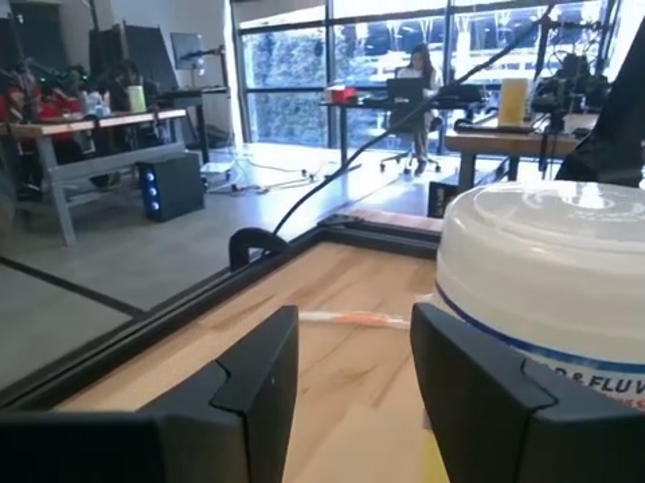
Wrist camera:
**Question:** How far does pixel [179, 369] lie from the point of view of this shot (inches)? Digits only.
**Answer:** 16.7

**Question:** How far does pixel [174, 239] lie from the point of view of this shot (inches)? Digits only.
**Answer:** 126.6

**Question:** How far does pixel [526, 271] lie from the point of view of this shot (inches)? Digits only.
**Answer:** 5.4

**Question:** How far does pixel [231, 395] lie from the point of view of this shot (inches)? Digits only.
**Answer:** 2.4

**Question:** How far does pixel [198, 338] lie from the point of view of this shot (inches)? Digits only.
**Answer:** 18.7

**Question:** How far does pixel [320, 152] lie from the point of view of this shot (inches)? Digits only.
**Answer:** 200.1

